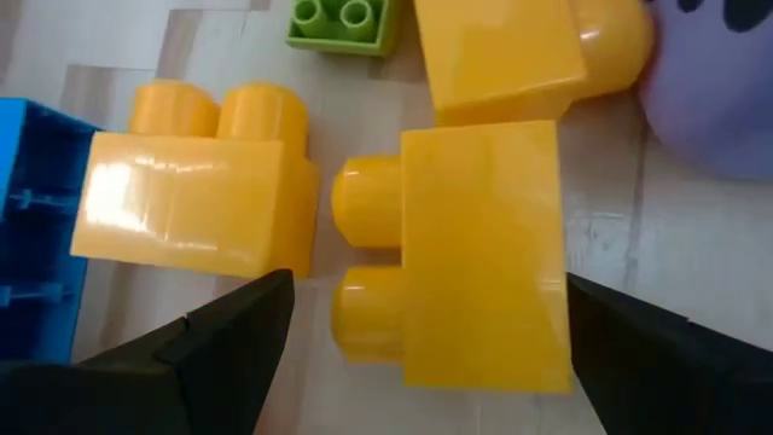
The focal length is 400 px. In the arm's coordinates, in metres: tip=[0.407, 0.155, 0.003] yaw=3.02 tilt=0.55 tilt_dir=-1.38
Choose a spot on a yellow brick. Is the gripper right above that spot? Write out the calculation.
Yellow brick: at (471, 259)
Going straight down, the gripper lands at: (425, 285)
Error right in the picture ≈ 0.012 m
Error up in the picture ≈ 0.007 m
Picture right, in the arm's axes = (cos(yaw), sin(yaw)) = (cos(3.02), sin(3.02)) = (-0.993, 0.121)
Picture up, in the arm's axes = (-sin(yaw), cos(yaw)) = (-0.121, -0.993)
Move = error right × picture right + error up × picture up = 0.012 × (-0.993, 0.121) + 0.007 × (-0.121, -0.993) = (-0.013, -0.005) m
Target = tip + move = (0.407, 0.155) + (-0.013, -0.005) = (0.394, 0.150) m
Distance to move = √((-0.013)² + (-0.005)²) = 0.014 m
Lined up (within 0.02 m)? 0.014 < 0.02, so yes
